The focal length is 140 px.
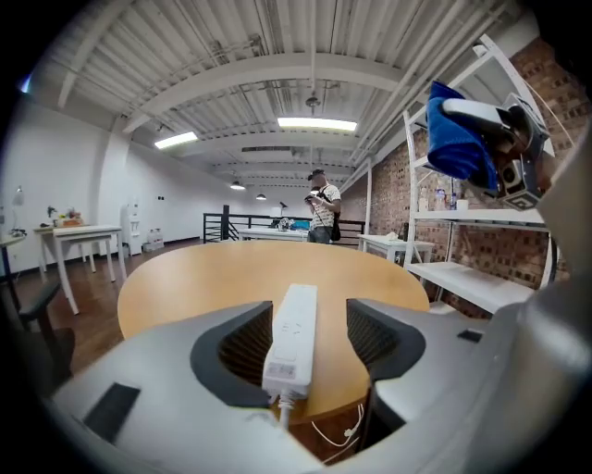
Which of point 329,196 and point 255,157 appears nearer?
point 329,196

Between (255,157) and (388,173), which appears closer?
(388,173)

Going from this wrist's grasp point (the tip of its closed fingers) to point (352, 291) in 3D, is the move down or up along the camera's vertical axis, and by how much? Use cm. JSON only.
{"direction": "down", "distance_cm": 9.7}

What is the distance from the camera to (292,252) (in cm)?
71.5

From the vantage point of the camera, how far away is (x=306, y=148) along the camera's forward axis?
3155mm

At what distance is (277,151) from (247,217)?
1709 millimetres

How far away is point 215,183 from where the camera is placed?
4181 millimetres

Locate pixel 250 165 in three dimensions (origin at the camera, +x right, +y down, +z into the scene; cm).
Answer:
(-170.2, -218.1, 402.4)

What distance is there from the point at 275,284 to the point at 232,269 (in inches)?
6.51

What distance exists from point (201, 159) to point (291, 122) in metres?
3.461

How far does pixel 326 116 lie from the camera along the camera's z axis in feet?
6.837

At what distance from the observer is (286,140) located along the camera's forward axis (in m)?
2.685

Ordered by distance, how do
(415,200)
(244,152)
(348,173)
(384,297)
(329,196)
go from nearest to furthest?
(384,297) < (415,200) < (329,196) < (244,152) < (348,173)

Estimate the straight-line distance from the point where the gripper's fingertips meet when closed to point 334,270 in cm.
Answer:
39.6

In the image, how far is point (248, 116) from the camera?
2.089 metres

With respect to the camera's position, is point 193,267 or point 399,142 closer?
point 193,267

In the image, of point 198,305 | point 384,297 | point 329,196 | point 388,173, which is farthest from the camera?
point 388,173

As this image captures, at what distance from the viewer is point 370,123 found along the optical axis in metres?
2.096

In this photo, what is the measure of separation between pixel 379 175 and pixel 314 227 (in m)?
2.198

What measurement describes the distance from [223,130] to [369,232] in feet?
13.727

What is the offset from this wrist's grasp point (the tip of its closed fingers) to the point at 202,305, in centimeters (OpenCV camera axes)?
(-20.9, 8.8, 11.3)

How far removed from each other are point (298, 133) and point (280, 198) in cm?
236.9

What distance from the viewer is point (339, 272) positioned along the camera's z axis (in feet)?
1.545

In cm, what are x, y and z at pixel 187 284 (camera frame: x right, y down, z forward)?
(-29.3, 12.8, 28.0)

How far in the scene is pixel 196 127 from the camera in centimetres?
210.2

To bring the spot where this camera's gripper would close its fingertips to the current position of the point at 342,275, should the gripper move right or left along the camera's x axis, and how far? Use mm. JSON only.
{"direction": "right", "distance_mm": 121}

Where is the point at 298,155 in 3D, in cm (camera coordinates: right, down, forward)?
(-14.3, -205.0, 335.4)
